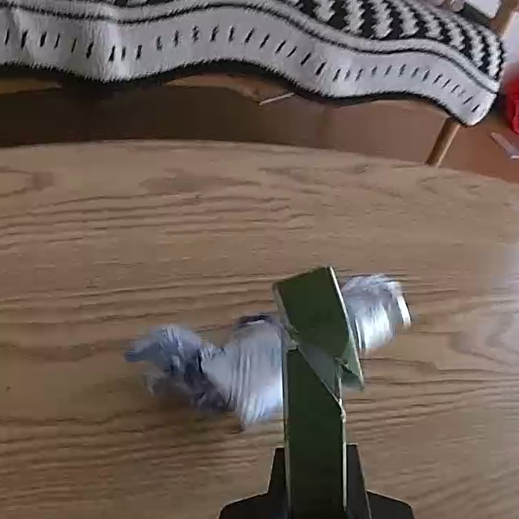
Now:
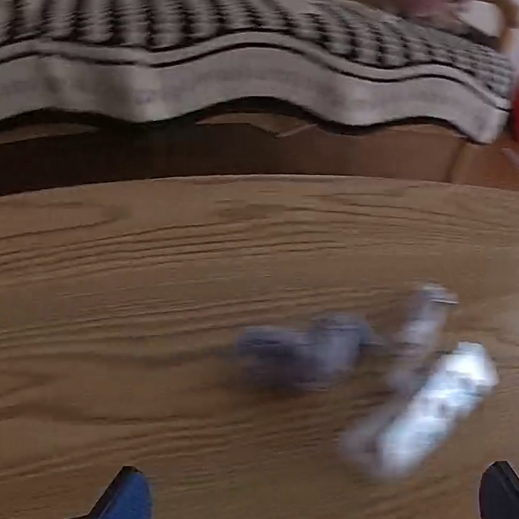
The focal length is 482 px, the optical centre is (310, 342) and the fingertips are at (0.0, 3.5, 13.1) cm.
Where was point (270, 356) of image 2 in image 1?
[172, 359]
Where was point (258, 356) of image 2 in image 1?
[159, 358]
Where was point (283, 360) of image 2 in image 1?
[187, 365]
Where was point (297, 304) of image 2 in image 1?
[225, 293]
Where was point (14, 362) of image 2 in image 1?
out of view
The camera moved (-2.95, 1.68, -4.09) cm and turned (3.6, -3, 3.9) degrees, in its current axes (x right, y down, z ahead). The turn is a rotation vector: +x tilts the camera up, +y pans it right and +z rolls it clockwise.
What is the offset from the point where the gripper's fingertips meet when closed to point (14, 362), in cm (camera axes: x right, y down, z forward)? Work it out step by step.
Match in image 1: out of view, so can't triangulate
Estimated depth ≈ 23.9 cm
Right of the camera ≈ -17.0 cm
Down from the camera ≈ 1.2 cm
From the fingertips = (right, down, depth) - fingertips = (-17.0, 1.2, 23.9) - (0.0, 3.5, 13.1) = (-17.0, -2.3, 10.8) cm
Would the fingertips close on that exact spot? no
